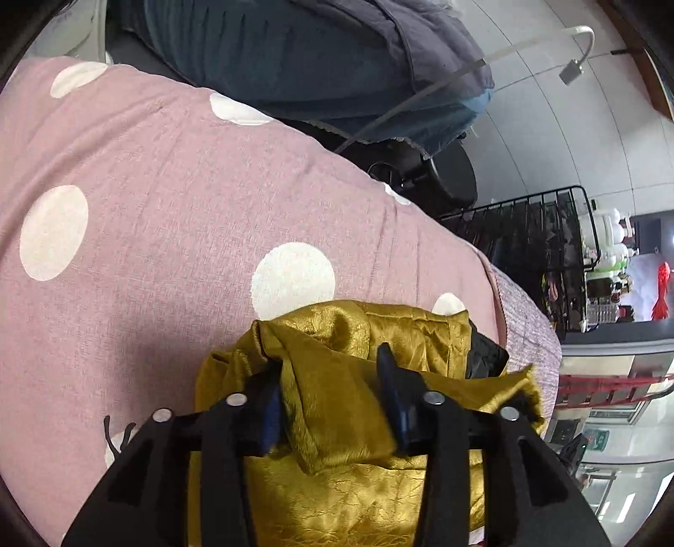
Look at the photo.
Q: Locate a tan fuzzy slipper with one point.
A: no tan fuzzy slipper visible
